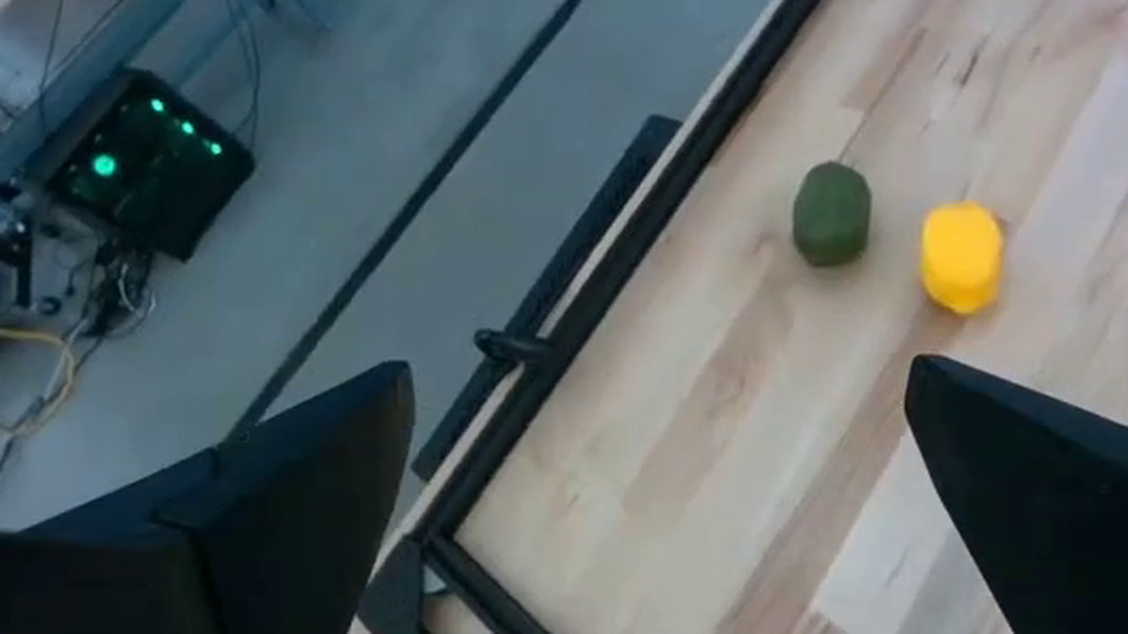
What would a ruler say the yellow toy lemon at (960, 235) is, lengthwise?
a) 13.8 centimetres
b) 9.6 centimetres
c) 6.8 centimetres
c
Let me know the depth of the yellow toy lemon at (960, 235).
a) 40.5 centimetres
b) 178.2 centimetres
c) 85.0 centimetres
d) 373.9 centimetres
a
